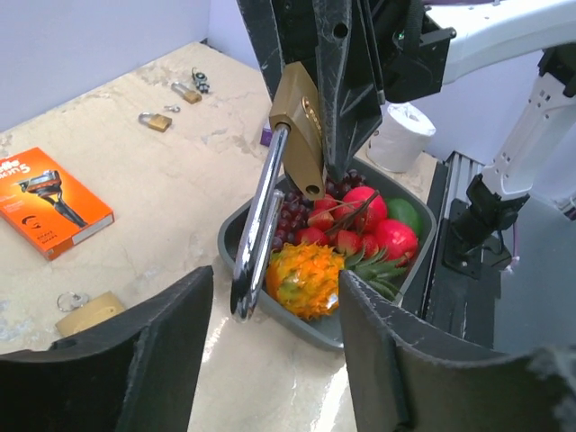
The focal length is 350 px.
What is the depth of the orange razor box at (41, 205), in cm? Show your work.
Actual size ≈ 10.7 cm
Endpoints: (18, 231), (70, 175)
Size in the image = √((70 - 18)² + (231 - 175)²) = 76 px
Distance = focal length × actual size / size in the image = 350 × 10.7 / 76 = 49.3 cm
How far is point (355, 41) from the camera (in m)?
0.205
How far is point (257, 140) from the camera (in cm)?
72.3
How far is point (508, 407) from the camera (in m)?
0.039
